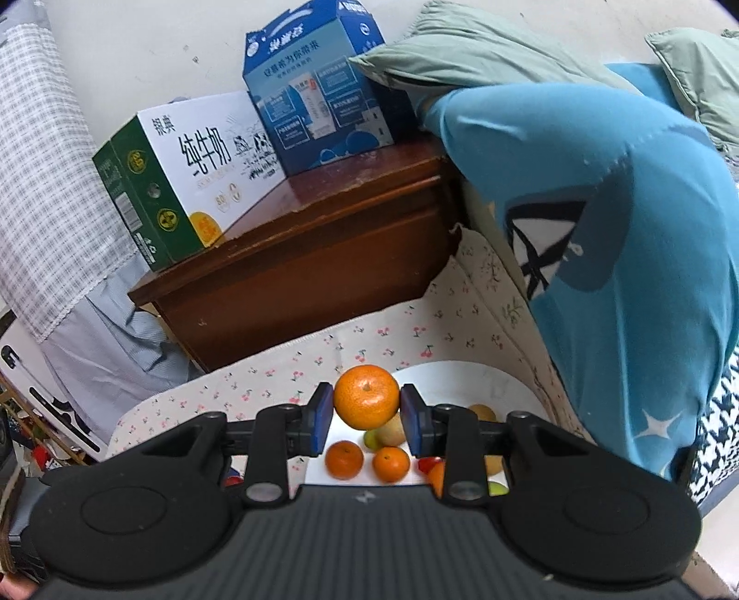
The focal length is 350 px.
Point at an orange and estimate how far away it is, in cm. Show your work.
Location: (366, 396)
Edges: (366, 364), (366, 431)
Size in pixels = 431 - 364 = 67 px
Real size ≈ 2.8 cm
Distance = focal length · real size / size in pixels = 350 · 2.8 / 67 = 14.6 cm
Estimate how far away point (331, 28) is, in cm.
38.6
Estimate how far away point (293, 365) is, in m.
0.415
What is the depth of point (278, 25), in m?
0.440
